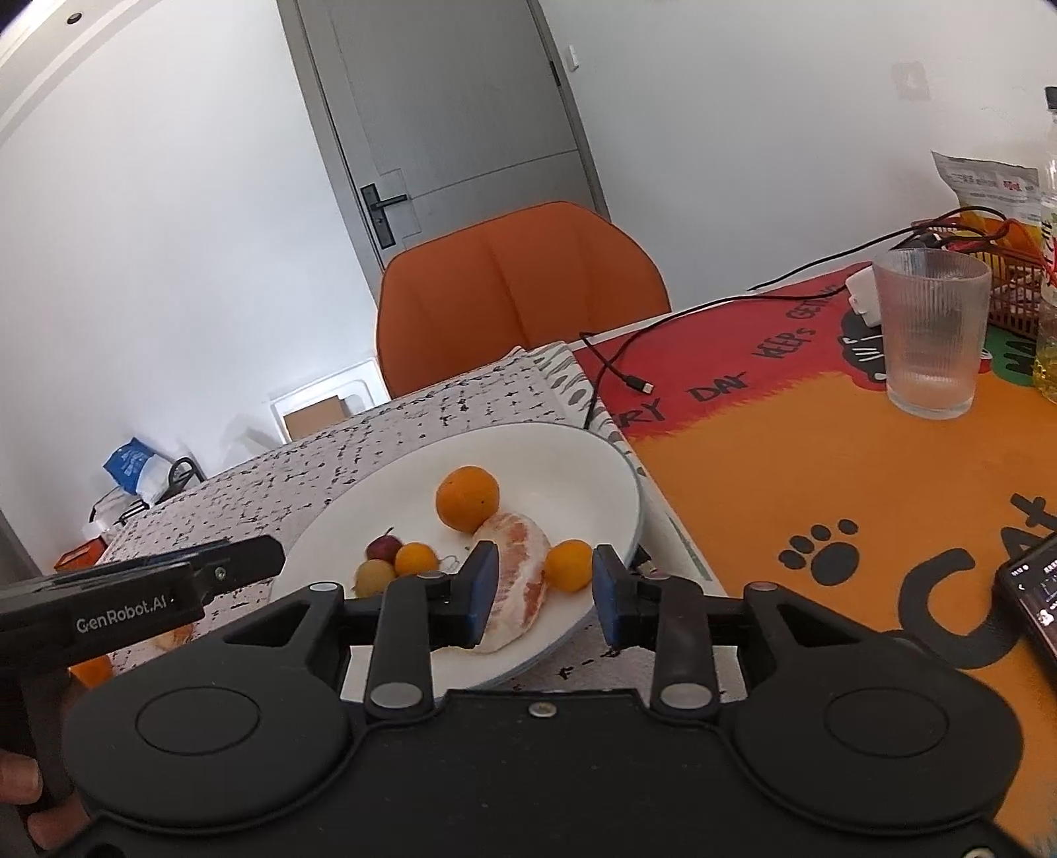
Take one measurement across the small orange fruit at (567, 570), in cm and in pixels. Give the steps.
Real span ≈ 2.3 cm
Edges: (567, 591), (568, 540)
Span in pixels = sqrt((568 - 567)^2 + (591 - 540)^2) = 51 px
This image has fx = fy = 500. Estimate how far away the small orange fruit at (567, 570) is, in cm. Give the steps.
Depth = focal length * real span / span in pixels = 500 * 2.3 / 51 = 22.5 cm
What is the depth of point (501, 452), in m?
0.310
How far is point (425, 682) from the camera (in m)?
0.060
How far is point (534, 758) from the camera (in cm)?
4.7
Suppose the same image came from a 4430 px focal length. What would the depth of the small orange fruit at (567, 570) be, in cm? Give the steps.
Depth = focal length * real span / span in pixels = 4430 * 2.3 / 51 = 199.8 cm
